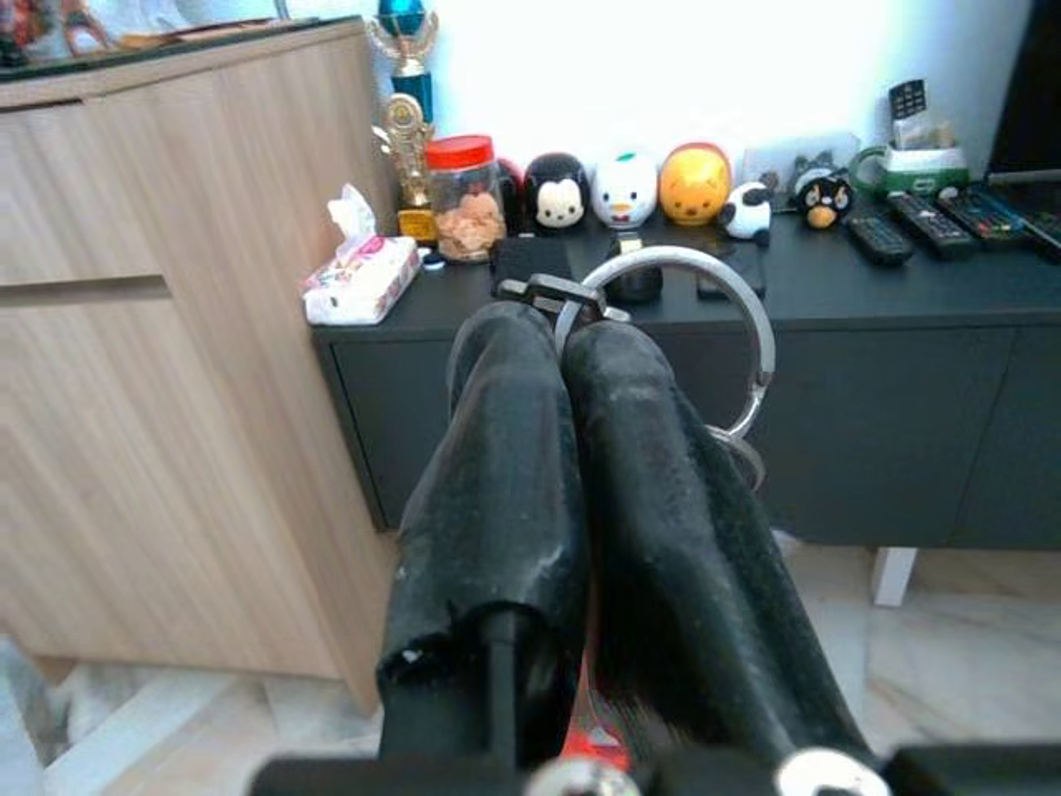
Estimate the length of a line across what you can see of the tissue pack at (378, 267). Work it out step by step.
Physical span ≈ 11.1 cm
Endpoints: (334, 255), (414, 278)
Span in pixels = √((414 − 334)² + (278 − 255)²) = 83 px
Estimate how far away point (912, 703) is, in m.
0.91
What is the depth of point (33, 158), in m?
0.56
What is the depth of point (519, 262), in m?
0.86
